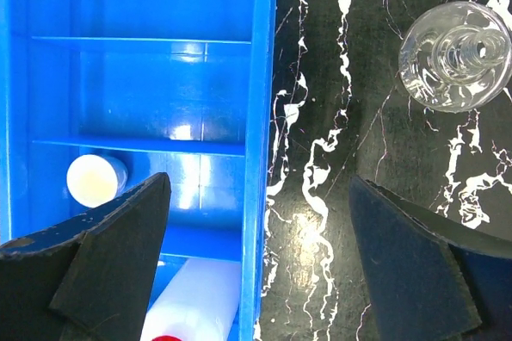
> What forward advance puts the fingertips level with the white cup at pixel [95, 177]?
7.7 cm
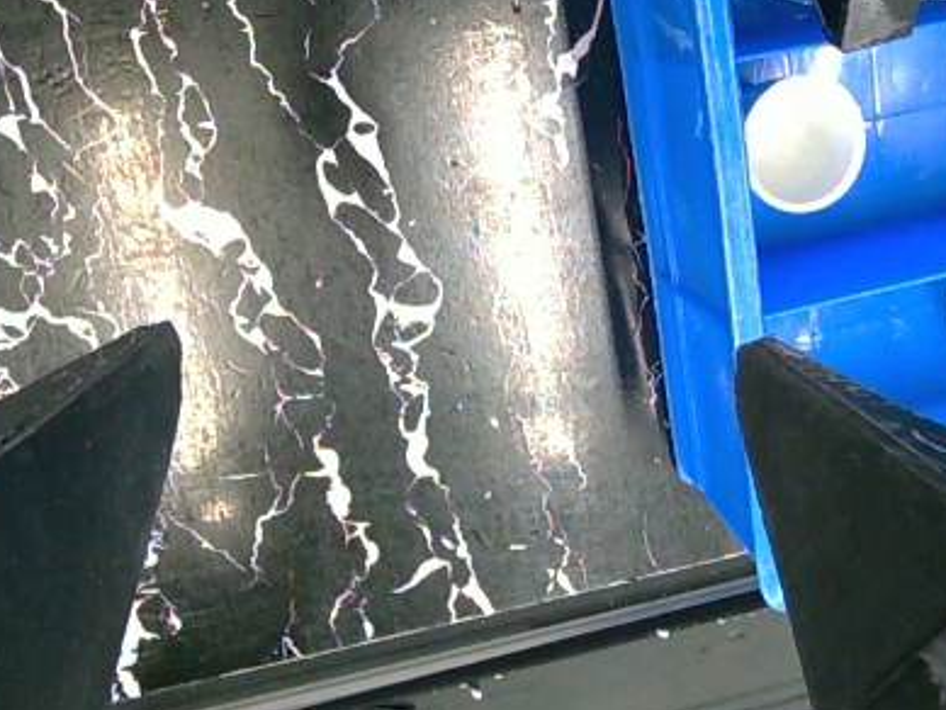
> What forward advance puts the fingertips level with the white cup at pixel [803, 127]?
14.4 cm
